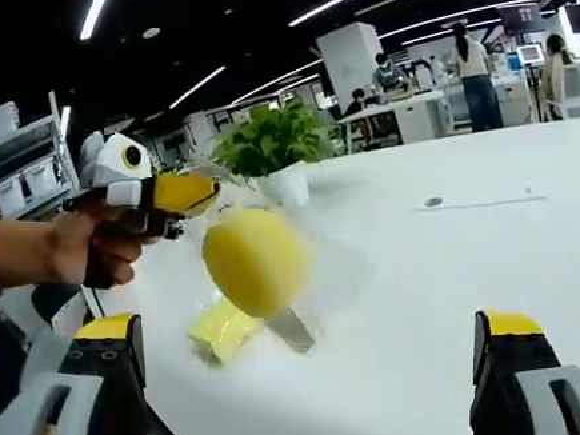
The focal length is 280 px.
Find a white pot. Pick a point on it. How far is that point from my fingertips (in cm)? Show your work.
Where the fingertips would meet: at (331, 308), depth ~ 12.8 cm
White pot: at (284, 186), depth ~ 82.0 cm
Ahead = object depth - fingertip depth = 82.0 - 12.8 = 69.2 cm
Right of the fingertips ~ -8.1 cm
Down from the fingertips ~ -7.8 cm
Distance = sqrt(ahead**2 + right**2 + down**2) = sqrt(69.2**2 + (-8.1)**2 + (-7.8)**2) = 70.1 cm
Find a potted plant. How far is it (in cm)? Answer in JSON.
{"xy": [267, 148], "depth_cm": 73.6}
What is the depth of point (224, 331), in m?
0.339
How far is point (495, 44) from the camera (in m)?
5.130
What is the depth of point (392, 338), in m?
0.287
